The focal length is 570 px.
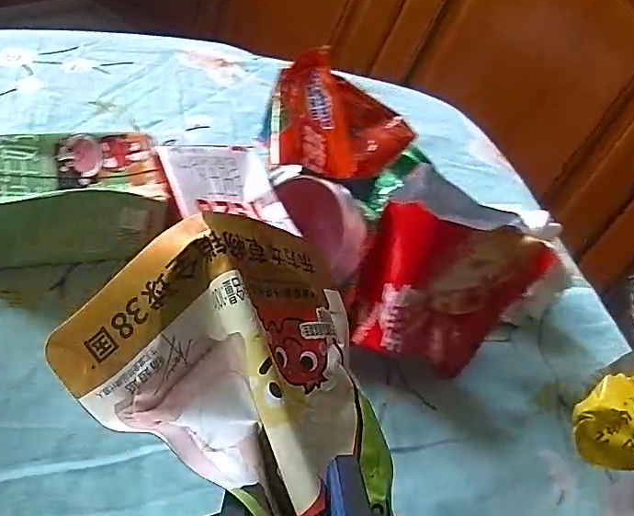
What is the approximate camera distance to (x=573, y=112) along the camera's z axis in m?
0.698

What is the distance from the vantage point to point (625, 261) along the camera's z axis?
0.715m

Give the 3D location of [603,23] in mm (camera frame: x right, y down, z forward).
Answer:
(362, -304, 626)

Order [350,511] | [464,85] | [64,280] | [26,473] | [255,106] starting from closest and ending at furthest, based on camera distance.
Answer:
[350,511], [26,473], [64,280], [255,106], [464,85]

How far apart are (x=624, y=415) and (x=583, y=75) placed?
599 millimetres

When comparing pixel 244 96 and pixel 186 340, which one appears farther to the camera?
pixel 244 96

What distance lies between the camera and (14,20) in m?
1.161

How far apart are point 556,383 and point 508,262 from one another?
4.47 inches

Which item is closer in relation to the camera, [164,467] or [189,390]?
[189,390]

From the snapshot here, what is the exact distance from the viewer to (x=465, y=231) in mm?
198

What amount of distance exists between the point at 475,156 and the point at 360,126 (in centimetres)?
22.5

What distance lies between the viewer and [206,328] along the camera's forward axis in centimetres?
11.1

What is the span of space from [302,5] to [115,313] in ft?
3.033

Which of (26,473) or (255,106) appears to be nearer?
(26,473)

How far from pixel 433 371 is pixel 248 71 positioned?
0.257 meters

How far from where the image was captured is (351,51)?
89.6 cm

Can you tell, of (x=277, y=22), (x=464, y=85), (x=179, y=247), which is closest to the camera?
(x=179, y=247)

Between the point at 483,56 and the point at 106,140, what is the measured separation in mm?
649

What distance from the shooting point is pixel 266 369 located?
0.108 m

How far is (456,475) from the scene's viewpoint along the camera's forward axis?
227mm

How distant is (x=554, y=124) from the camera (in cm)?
72.2

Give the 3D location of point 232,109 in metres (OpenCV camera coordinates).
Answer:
(-0.053, -0.095, 0.360)

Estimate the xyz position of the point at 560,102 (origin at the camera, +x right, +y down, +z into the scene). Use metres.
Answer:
(0.324, -0.213, 0.707)
